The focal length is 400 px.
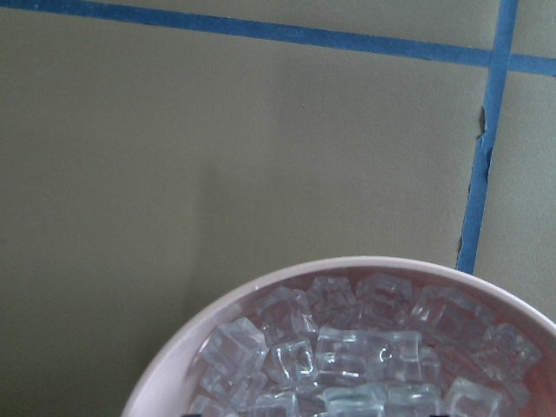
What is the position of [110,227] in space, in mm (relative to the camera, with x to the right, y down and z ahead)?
(-107, 13, 256)

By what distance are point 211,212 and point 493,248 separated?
0.171 meters

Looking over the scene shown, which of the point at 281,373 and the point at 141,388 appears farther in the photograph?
the point at 281,373

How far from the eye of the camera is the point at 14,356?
26.1 centimetres

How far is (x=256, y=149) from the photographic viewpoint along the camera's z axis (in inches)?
9.76

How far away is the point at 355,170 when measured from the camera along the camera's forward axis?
0.243 metres

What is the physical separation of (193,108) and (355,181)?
0.110 m

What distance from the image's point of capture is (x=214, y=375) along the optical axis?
199 millimetres

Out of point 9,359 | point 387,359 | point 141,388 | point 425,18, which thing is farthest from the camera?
point 9,359

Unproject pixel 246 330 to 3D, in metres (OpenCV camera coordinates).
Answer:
(-0.016, 0.060, 0.194)

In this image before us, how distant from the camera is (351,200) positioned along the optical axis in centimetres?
24.3

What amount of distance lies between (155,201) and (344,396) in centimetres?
15.7

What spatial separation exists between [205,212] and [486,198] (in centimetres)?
16.9

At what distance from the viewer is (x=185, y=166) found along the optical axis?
0.252 meters

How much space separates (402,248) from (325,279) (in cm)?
6.8

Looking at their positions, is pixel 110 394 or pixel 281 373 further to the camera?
pixel 110 394

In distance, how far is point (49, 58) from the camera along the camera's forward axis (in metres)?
0.258

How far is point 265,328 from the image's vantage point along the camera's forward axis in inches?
7.75

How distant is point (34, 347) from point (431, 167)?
0.276m

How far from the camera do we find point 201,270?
25.1 centimetres

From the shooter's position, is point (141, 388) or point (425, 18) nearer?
point (141, 388)

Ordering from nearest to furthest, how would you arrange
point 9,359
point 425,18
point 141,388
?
1. point 141,388
2. point 425,18
3. point 9,359

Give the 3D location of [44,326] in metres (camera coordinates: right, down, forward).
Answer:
(-0.152, 0.077, 0.260)
